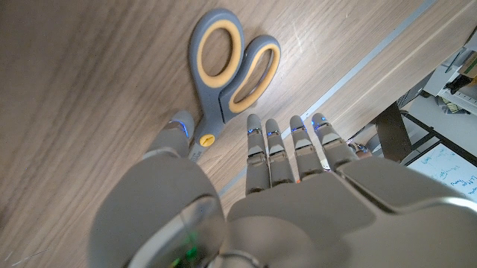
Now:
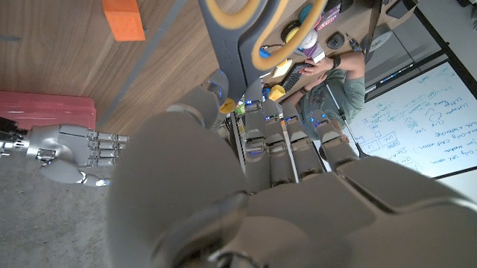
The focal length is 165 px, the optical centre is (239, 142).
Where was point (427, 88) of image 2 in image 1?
[434, 168]
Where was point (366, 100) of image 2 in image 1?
hidden
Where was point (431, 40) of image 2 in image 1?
[413, 125]
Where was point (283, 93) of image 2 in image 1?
hidden
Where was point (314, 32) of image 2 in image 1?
hidden
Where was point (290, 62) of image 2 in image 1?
hidden
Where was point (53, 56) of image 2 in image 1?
out of view
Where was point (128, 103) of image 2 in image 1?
out of view
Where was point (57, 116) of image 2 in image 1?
out of view
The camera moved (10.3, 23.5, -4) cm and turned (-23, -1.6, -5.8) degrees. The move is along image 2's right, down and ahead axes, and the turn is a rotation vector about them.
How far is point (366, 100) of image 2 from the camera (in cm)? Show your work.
Match in image 1: hidden, so can't triangulate
Estimated depth ~ 160.5 cm
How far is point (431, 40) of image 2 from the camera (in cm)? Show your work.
Match in image 1: (413, 125)
Lens distortion: small, but non-square pixels can throw off triangulation
Estimated depth ~ 148.8 cm
